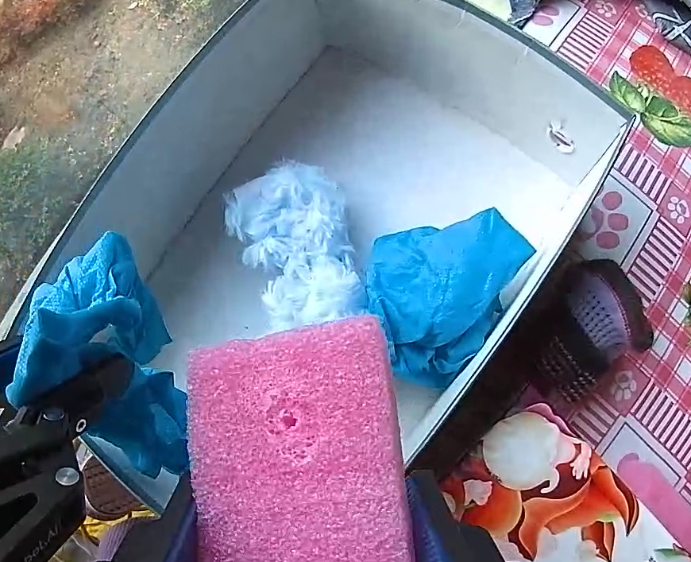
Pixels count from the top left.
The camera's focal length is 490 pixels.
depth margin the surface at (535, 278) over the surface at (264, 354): 9.2 cm
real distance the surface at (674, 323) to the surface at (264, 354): 28.1 cm
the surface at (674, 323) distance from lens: 26.3 cm
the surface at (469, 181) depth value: 29.4 cm
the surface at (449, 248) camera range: 23.1 cm
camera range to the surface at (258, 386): 9.8 cm
